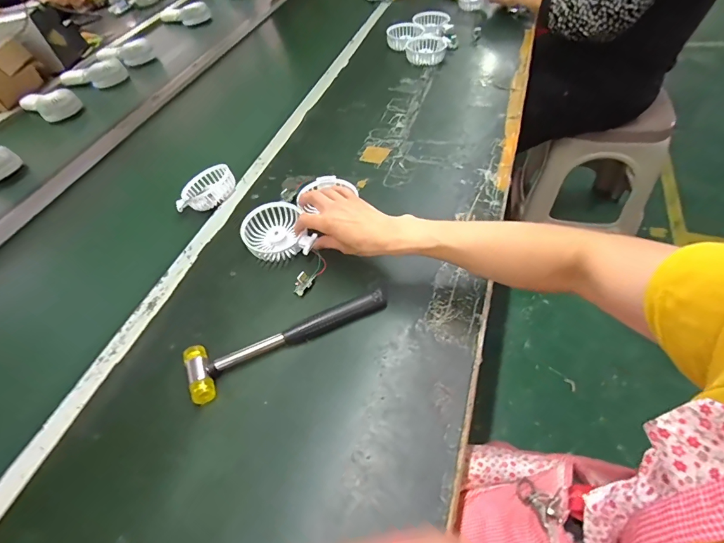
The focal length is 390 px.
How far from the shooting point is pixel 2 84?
92.7cm

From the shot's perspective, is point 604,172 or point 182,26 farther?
point 604,172

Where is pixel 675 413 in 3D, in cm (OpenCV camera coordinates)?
(18.0, 8.2, 22.2)

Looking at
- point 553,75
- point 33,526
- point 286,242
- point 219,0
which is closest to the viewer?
point 33,526

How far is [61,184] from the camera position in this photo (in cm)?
99.2

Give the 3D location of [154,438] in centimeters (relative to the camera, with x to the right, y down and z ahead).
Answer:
(-21.4, 17.2, 39.8)

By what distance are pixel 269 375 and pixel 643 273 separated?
0.38 meters

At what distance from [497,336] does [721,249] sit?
0.94 m

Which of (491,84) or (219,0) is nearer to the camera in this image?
(491,84)

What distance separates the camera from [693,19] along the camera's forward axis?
0.86 m

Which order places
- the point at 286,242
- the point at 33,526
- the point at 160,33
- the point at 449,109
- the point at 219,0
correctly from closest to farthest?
the point at 33,526, the point at 286,242, the point at 449,109, the point at 160,33, the point at 219,0

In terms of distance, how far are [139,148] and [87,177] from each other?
15.8 cm

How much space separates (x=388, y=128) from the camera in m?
0.72

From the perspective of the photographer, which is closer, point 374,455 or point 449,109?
point 374,455

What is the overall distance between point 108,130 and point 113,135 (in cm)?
2.7

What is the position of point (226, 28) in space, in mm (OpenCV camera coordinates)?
(-496, -887, 1409)

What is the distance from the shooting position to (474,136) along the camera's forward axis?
26.87 inches

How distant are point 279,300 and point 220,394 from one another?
0.13 metres

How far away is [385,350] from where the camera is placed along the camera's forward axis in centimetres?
44.7

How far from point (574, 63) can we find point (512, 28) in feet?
0.64

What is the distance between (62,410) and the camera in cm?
43.7

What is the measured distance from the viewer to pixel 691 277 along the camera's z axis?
0.25 metres

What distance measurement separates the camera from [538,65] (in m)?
0.95
